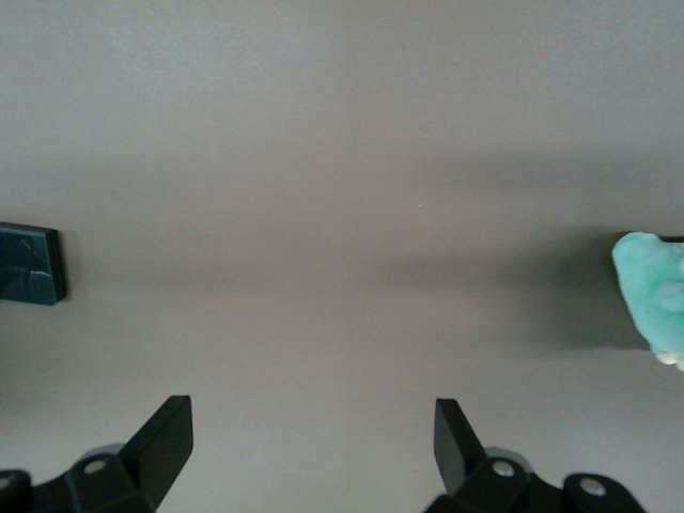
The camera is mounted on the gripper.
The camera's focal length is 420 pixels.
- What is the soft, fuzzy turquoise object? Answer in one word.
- Plush
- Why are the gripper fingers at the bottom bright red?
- They aren't red; they're black.
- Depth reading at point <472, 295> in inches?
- 16.4 in
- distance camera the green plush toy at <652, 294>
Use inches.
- 13.1 in
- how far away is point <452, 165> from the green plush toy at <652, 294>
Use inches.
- 7.7 in
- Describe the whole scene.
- Two black gripper fingers reach in from the bottom of the view over a plain, pale grey surface. A dark, glossy object with straight edges is partly visible at the left edge, and a fuzzy turquoise plush item is cut off at the right edge. The middle of the surface is empty apart from soft shadows.
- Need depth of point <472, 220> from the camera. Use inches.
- 15.3 in
